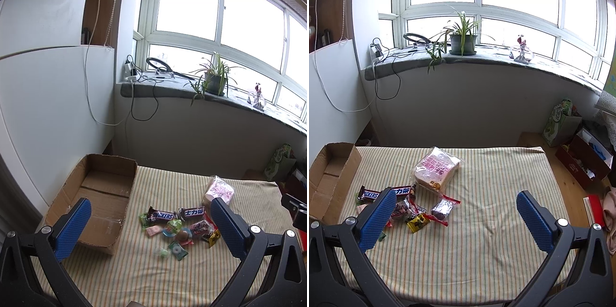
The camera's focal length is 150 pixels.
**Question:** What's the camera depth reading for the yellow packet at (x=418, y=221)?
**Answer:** approximately 27.2 cm

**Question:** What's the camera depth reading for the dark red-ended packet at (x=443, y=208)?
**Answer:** approximately 28.2 cm

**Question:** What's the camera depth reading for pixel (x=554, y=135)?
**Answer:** approximately 75.2 cm

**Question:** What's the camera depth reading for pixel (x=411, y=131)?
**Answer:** approximately 84.1 cm

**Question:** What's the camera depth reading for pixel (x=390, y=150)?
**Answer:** approximately 42.0 cm

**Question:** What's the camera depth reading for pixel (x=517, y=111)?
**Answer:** approximately 76.2 cm

